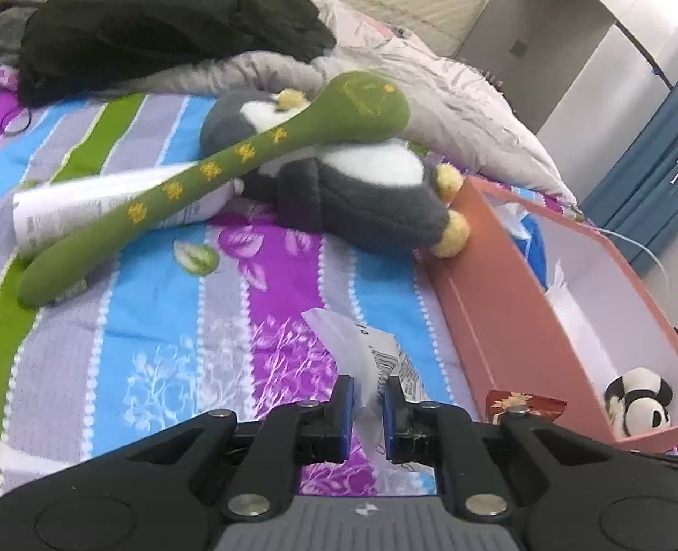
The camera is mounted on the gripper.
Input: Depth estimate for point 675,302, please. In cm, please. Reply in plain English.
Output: The estimated depth of point 675,302 from the camera is 173.9 centimetres.
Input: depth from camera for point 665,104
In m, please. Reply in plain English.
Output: In camera coordinates, point 665,104 has a depth of 1.635 metres.
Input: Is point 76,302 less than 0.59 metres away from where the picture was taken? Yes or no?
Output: Yes.
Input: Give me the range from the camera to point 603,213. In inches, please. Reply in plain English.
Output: The camera is separated from point 603,213 by 83.8 inches.
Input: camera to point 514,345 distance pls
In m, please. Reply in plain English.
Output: Looking through the camera, point 514,345 is about 0.327 metres away.
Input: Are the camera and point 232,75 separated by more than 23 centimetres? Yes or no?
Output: Yes.
